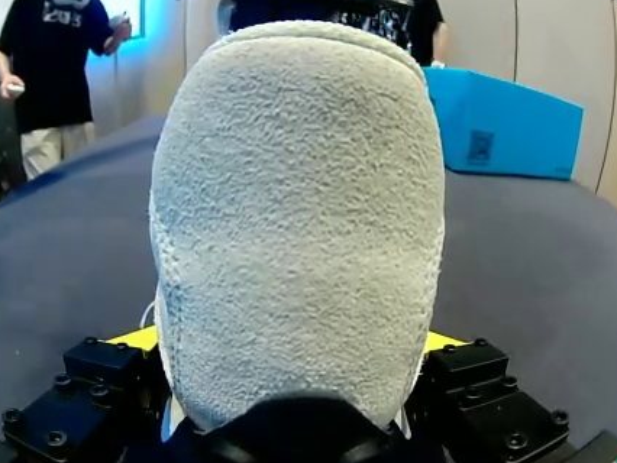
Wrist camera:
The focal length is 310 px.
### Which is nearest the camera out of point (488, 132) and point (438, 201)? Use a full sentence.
Between point (488, 132) and point (438, 201), the lens is nearest to point (438, 201).

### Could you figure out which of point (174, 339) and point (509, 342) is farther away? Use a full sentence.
Given point (174, 339) and point (509, 342), the farther one from the lens is point (509, 342).

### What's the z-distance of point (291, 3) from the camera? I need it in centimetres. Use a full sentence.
Seen from the camera, point (291, 3) lies at a depth of 12.2 centimetres.

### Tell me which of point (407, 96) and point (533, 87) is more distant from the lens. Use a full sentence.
Looking at point (407, 96) and point (533, 87), the one further back is point (533, 87).

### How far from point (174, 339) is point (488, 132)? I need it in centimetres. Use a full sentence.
Measured in 3D, the distance from point (488, 132) to point (174, 339) is 43.8 centimetres.

